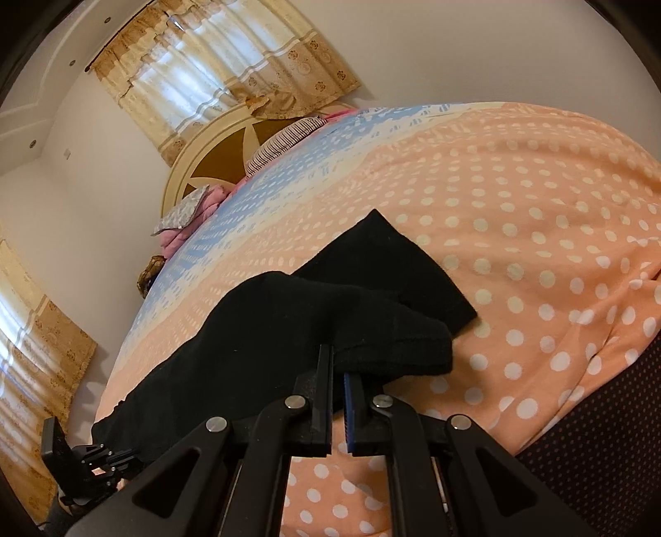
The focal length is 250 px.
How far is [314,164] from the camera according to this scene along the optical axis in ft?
2.068

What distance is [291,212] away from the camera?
0.435 meters

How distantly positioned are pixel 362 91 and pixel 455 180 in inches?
72.76

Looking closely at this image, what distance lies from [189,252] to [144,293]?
1203mm

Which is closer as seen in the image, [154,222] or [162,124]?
[162,124]

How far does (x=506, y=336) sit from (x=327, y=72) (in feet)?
6.360

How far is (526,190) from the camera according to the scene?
144 millimetres

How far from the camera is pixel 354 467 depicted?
0.366 feet

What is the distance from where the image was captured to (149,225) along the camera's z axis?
1738 millimetres

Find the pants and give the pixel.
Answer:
[298, 331]

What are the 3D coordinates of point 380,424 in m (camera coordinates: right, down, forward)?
(0.016, 0.047, 0.075)

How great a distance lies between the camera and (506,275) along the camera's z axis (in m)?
0.125

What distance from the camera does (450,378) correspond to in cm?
11.3

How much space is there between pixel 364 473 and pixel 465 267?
133 mm

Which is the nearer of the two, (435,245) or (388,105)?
(435,245)

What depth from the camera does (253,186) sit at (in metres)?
1.051

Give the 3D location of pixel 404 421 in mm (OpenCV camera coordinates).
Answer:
(23, 44, 70)

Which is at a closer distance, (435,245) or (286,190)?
(435,245)
